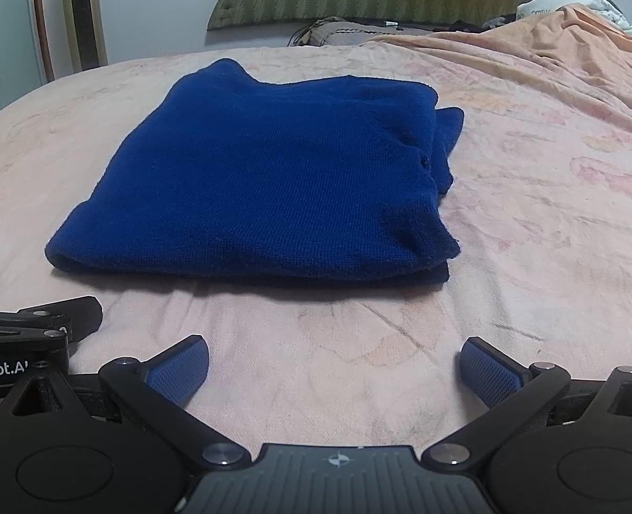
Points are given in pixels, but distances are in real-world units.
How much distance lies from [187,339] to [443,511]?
112 millimetres

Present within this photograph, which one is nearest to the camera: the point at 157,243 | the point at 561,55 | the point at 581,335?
the point at 581,335

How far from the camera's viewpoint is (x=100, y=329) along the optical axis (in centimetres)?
15.7

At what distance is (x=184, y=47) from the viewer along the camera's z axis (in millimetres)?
1304

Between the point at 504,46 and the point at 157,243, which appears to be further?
the point at 504,46

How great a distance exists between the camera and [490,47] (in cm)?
55.6

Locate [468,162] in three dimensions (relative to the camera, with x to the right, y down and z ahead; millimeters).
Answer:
(113, -70, 265)

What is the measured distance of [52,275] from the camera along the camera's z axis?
0.18 metres

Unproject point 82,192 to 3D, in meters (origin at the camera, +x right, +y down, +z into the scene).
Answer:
(-0.180, -0.048, 0.256)

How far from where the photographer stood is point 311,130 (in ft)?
0.76

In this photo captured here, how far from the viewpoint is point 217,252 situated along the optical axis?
0.535 feet

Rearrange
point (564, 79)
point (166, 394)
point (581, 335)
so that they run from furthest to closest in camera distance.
point (564, 79)
point (581, 335)
point (166, 394)

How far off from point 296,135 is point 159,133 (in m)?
0.09

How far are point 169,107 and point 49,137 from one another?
232 millimetres

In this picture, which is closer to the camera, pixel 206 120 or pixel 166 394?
pixel 166 394

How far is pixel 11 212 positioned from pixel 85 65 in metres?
1.18

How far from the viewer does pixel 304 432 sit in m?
0.12

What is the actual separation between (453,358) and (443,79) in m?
0.43

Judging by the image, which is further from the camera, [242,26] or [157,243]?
[242,26]

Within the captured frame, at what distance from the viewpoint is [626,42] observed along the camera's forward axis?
0.48 m

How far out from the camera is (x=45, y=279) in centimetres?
18.3

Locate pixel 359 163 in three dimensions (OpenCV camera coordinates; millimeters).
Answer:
(24, -52, 207)

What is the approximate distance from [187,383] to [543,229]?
20.2 centimetres
